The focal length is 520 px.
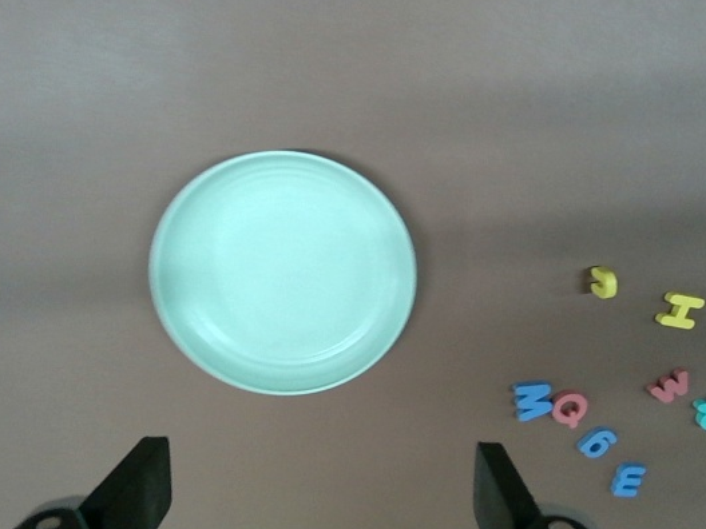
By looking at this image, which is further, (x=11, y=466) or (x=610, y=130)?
(x=11, y=466)

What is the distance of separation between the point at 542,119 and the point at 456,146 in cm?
6.7

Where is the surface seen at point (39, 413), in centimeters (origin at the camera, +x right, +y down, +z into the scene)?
(-27.8, 13.2, 45.5)

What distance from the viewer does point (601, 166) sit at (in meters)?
0.406

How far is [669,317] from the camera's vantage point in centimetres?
44.7

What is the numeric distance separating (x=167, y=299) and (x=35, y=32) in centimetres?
20.5

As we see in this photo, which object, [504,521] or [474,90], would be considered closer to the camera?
[504,521]

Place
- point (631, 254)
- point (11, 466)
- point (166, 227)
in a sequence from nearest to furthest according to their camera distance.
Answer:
point (166, 227) < point (631, 254) < point (11, 466)

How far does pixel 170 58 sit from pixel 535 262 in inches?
12.66

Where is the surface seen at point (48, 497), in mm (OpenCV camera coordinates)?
(-289, 222, 486)

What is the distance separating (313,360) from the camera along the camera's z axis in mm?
442

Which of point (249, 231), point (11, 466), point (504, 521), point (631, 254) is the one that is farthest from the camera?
point (11, 466)

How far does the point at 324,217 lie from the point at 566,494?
14.89 inches

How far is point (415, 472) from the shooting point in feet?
1.633

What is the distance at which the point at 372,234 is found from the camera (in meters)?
0.408

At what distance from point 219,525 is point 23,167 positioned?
37.1 centimetres

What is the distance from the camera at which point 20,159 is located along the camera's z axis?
382 mm

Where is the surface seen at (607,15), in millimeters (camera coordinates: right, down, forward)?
(182, -178, 369)

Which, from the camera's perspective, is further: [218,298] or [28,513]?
[28,513]

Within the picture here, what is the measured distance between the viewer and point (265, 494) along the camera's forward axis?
498mm

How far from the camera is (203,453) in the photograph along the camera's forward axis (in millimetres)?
478

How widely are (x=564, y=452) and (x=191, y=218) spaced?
0.409m

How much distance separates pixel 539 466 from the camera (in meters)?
0.504
